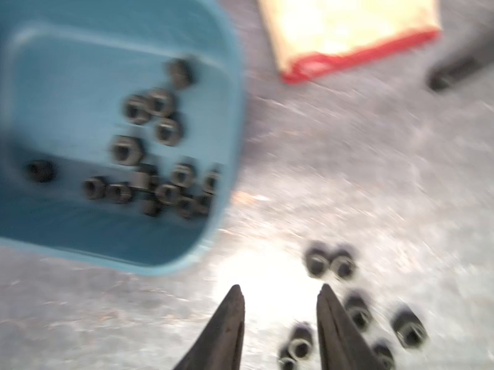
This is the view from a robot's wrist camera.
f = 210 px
Q: By how much should the gripper move forward to bring its tips level with the black nut near <127, 150>?
A: The gripper's remaining advance to be level with the black nut near <127, 150> is 109 mm.
Q: quick check: the black nut near <127, 150> left or right of the tool tip
A: The side of the gripper that the black nut near <127, 150> is on is the left.
Q: Tell me the up/down offset of the black nut near <127, 150> relative to the end effector's line of sight in the wrist image.
A: In the gripper frame, the vertical correction needed to align with the black nut near <127, 150> is 29 mm up.
